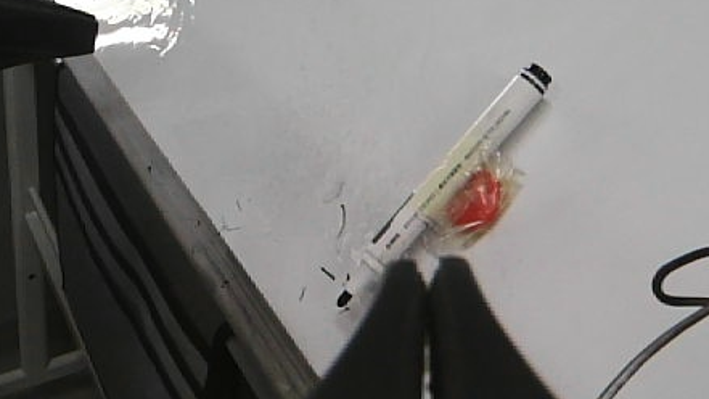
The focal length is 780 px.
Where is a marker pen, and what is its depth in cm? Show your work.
Position in the image: (423, 206)
Opposite edges: (338, 304), (544, 69)
Size in the image = √((544 - 338)² + (304 - 69)²) = 313 px
Physical size ≈ 14.2 cm
Distance = focal length × physical size / size in the image = 780 × 14.2 / 313 = 35.4 cm
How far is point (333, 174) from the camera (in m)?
0.404
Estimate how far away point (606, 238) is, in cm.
31.7
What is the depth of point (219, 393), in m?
0.530
